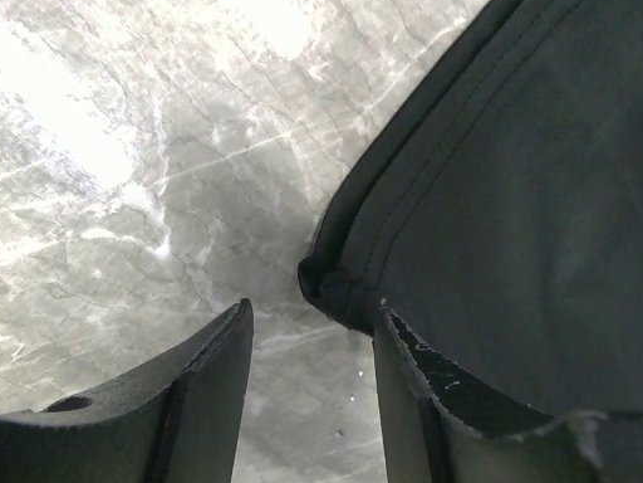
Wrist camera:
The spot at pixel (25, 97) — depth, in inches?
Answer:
about 5.1 in
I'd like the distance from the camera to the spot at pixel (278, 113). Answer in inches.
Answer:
about 5.7 in
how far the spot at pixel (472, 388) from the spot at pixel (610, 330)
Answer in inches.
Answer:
about 5.6 in
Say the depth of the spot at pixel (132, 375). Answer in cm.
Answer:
about 9.0 cm
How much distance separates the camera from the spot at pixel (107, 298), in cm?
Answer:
about 14.9 cm
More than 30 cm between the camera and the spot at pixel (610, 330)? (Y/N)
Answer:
N
